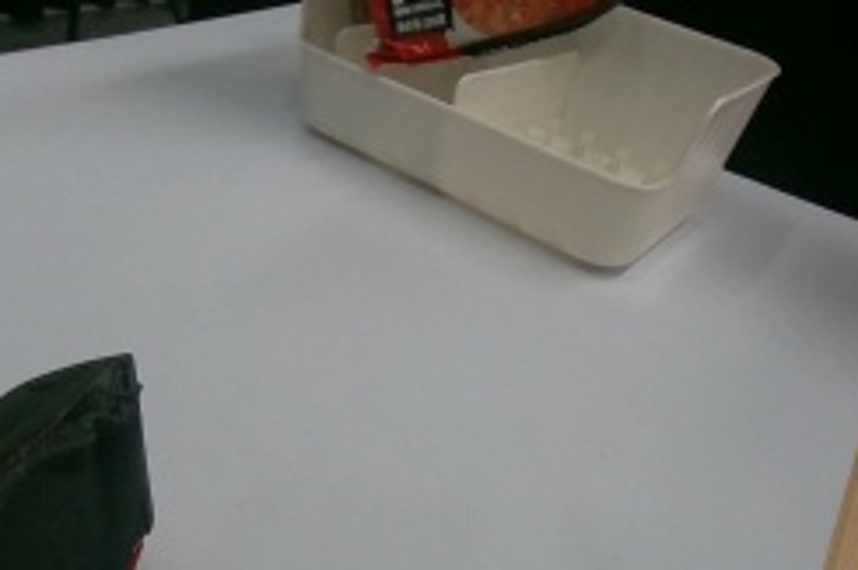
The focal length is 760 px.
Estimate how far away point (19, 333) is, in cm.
26.4
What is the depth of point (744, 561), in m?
0.246
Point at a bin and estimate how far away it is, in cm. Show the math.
Location: (537, 110)
Edge pixels: (304, 36), (716, 173)
Span in the image = √((716 − 304)² + (173 − 36)²) = 434 px
Actual span ≈ 23.5 cm
Depth = focal length × actual span / span in the image = 760 × 23.5 / 434 = 41.2 cm
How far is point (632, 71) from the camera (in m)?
0.439
